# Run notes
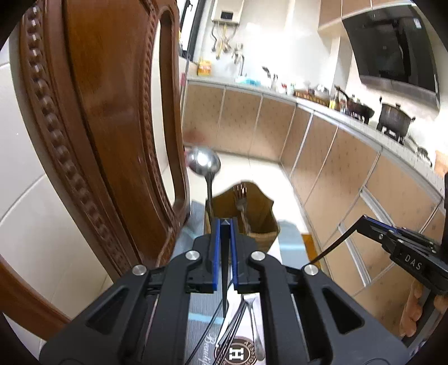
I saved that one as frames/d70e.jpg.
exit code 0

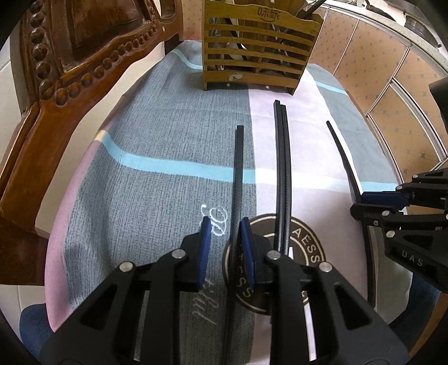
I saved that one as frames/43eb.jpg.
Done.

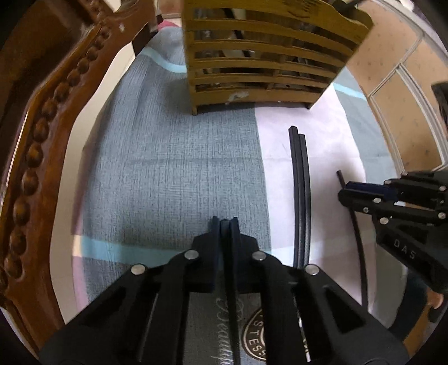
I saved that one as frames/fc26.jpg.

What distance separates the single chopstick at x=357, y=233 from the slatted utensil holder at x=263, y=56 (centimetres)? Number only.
18.9
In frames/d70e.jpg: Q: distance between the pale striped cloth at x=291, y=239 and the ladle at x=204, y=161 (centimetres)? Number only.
33.6
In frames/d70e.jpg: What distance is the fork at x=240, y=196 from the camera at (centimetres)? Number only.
33.2
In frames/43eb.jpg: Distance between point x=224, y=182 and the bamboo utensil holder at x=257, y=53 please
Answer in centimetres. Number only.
16.4
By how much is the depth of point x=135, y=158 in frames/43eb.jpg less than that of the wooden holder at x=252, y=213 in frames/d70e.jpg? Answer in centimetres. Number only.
21.2
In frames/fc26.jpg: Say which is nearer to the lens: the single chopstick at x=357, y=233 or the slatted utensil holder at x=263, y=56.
slatted utensil holder
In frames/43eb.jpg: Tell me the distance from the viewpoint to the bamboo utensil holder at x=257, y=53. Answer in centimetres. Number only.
16.9
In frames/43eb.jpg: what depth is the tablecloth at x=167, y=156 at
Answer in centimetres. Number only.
15.4
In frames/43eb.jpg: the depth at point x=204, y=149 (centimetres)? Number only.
16.2
